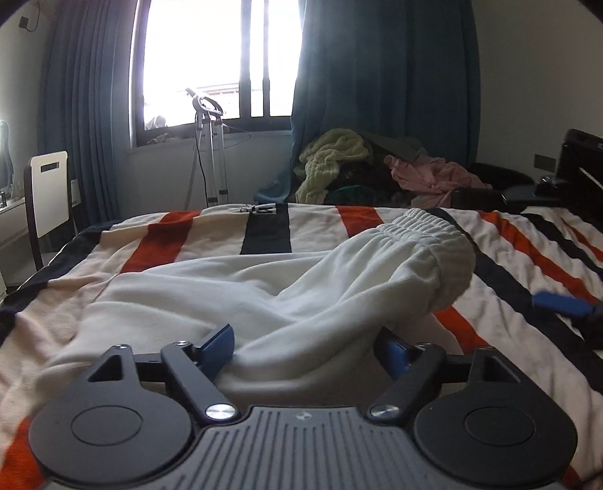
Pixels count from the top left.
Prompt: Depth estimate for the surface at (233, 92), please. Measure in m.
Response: 1.625 m

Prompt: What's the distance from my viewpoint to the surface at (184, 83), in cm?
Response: 153.0 cm

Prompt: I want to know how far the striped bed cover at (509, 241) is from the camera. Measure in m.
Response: 0.565 m

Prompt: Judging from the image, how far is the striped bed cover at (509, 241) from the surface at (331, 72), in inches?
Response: 57.5 in

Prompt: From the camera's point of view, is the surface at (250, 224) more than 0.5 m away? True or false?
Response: true

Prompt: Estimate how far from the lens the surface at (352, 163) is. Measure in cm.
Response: 138.7 cm

